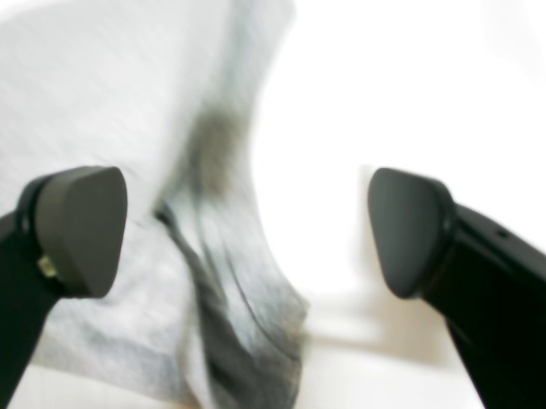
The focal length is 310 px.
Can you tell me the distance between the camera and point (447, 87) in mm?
133

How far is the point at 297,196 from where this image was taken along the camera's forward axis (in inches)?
6.25

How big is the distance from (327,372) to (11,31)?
0.979 feet

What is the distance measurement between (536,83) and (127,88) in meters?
0.192

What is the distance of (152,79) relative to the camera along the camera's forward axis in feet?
0.561

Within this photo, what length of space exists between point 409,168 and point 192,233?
113mm

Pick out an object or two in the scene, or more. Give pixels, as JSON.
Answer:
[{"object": "t-shirt", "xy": [50, 113]}]

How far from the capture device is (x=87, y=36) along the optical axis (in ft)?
0.592

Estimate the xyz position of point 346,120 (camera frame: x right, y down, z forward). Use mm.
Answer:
(33, -39, 147)

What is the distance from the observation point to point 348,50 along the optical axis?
14.2cm

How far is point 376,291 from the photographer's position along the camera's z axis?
15.5cm

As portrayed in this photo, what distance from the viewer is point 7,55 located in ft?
0.660

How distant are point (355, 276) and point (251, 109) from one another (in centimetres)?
9.8

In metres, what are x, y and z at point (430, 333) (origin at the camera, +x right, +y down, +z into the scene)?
(0.072, 0.060, 0.151)

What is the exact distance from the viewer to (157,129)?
0.560 ft
